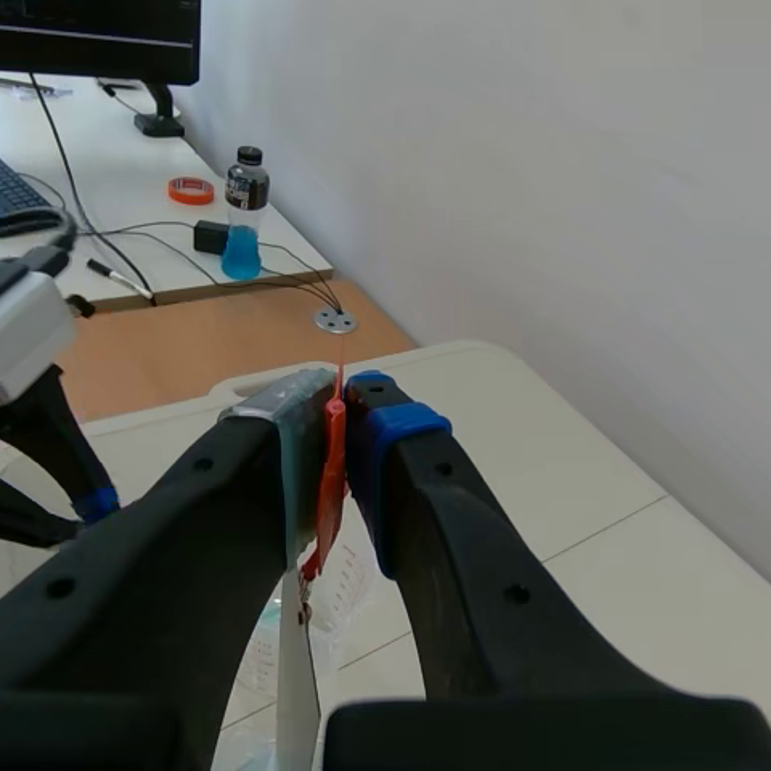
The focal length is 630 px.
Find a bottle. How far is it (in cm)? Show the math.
Location: (244, 177)
Edge pixels: (243, 279), (249, 147)
Size in pixels = √((249 - 243)² + (279 - 147)²) = 132 px
Physical size ≈ 23.2 cm
Distance from the camera = focal length · physical size / size in pixels = 630 · 23.2 / 132 = 110.7 cm
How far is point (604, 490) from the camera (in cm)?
58.7
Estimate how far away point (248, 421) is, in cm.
10.3
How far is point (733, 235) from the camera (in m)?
0.634
